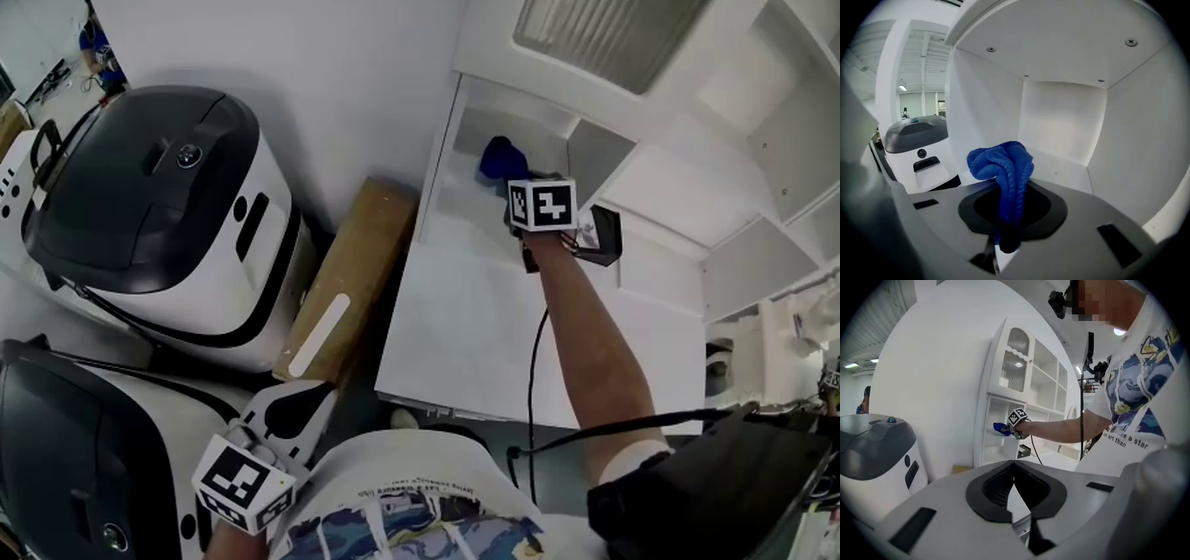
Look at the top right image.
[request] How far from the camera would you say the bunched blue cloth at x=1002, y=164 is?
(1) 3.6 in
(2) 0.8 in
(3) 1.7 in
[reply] 1
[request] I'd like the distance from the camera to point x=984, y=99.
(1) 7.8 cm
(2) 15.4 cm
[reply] 2
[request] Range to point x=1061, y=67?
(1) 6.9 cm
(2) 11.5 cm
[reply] 2
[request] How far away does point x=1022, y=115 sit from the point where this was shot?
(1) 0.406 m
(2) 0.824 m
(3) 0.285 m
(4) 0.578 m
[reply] 3
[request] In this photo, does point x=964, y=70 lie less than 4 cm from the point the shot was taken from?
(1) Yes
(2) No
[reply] 2
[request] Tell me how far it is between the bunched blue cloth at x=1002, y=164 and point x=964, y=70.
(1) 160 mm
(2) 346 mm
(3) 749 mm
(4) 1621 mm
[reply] 1
